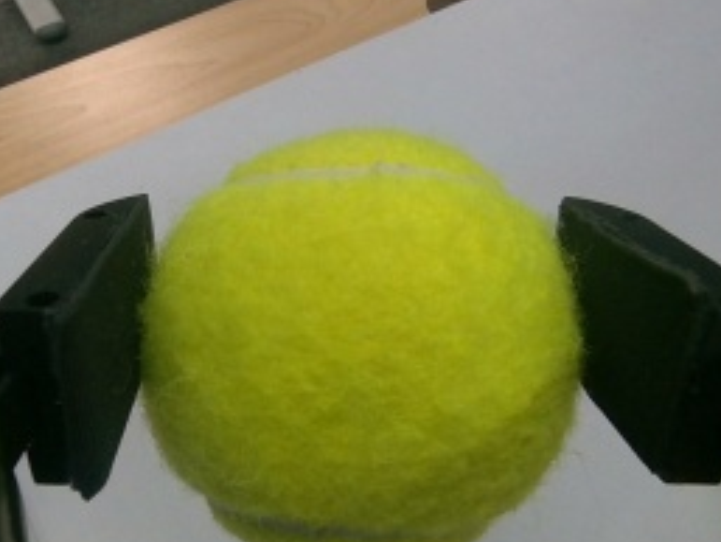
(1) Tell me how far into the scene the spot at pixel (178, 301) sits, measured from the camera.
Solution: 92 mm
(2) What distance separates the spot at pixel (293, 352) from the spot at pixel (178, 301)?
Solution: 22 mm
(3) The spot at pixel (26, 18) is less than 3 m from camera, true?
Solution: Yes
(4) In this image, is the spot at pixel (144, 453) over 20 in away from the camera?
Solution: No
